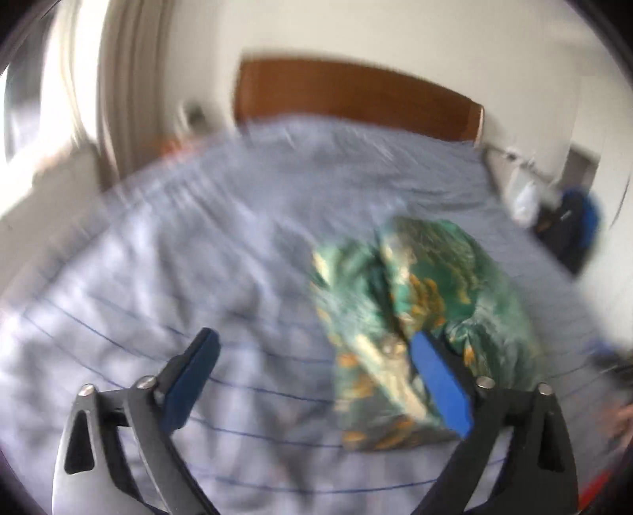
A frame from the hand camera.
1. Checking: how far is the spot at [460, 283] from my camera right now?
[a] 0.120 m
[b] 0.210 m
b
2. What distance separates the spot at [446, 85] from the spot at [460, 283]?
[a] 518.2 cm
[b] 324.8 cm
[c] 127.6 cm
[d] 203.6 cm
d
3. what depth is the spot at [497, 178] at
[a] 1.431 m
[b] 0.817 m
a
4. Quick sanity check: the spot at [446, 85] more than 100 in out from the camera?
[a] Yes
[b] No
b
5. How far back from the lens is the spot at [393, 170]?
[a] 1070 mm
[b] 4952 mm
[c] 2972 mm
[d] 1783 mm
a
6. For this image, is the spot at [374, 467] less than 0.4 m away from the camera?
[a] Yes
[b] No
a
